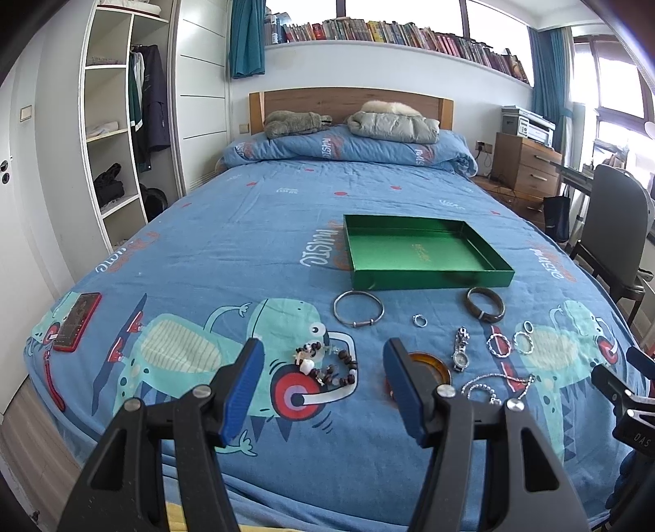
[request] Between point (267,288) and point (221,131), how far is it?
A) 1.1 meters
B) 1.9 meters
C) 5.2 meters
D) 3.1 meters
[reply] B)
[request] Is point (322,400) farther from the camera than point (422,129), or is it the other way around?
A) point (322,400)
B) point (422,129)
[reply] B)
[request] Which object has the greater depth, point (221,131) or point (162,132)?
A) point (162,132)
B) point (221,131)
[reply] B)
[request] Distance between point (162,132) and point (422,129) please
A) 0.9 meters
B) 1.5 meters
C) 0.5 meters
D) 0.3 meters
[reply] B)
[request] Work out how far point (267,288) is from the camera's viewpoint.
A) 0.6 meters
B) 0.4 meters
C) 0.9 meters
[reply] B)
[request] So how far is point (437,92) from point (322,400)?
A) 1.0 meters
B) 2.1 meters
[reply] B)
